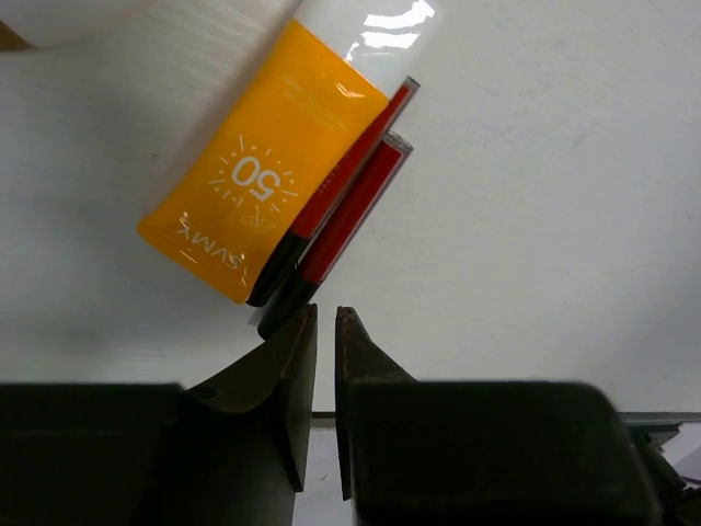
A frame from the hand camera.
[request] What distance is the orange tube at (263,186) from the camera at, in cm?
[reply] About 13.3 centimetres
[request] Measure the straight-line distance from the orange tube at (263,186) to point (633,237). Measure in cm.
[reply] About 22.7 centimetres
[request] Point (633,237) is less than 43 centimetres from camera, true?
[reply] Yes
